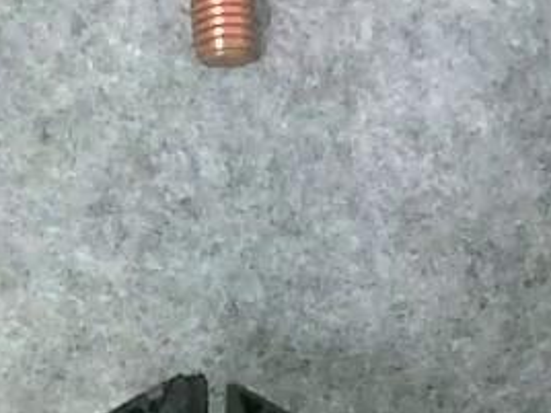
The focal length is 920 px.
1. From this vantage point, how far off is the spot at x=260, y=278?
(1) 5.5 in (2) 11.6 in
1
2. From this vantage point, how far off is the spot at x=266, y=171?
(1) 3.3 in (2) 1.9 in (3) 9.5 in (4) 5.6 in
4
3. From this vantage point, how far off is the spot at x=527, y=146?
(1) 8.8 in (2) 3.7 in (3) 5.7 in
3
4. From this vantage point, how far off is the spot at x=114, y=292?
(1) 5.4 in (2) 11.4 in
1
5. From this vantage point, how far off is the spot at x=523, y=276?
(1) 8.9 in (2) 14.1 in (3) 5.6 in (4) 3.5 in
3
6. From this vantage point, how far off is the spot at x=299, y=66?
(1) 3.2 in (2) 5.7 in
2
